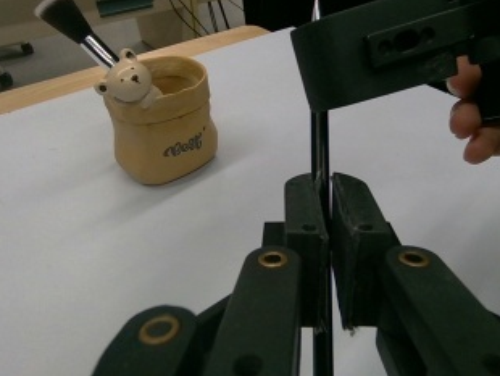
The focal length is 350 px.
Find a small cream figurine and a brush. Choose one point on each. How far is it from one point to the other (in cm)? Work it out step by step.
Small cream figurine: at (126, 84), depth: about 22.0 cm
Brush: at (57, 10), depth: about 23.1 cm
Gap in the image plane: about 7.4 cm
Depth gap = 23.1 - 22.0 = 1.1 cm
Total distance = sqrt(gap in the image plane^2 + depth gap^2) = sqrt(7.4^2 + 1.1^2) = 7.5 cm
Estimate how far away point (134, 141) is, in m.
0.258
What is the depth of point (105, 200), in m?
0.274
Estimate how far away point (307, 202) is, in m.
0.083
